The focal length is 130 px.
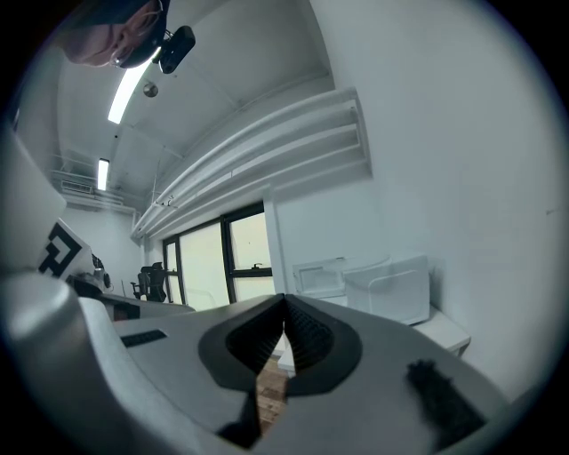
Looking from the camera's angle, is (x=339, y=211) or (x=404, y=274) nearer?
(x=404, y=274)

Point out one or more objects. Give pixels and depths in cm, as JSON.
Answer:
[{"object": "microwave", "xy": [391, 289], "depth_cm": 34.7}]

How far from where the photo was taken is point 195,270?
2.052m

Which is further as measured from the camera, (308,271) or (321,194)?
(321,194)

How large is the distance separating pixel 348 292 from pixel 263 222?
1348 millimetres

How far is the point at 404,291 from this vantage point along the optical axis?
0.328 meters

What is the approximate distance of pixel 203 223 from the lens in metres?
2.093

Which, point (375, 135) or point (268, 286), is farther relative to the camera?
point (268, 286)

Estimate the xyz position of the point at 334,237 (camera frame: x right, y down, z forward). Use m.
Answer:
(0.396, 0.089, 1.051)

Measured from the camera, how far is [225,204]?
164.0cm

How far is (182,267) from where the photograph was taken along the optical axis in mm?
2260

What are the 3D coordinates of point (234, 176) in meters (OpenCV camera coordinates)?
(-0.610, -0.597, 1.476)

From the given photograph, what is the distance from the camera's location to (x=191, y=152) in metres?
1.988

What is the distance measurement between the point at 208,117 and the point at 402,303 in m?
2.856

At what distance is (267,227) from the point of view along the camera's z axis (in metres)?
1.302

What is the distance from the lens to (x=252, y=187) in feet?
4.805

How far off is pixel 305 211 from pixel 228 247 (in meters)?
1.185

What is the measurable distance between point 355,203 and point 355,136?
2.188 ft
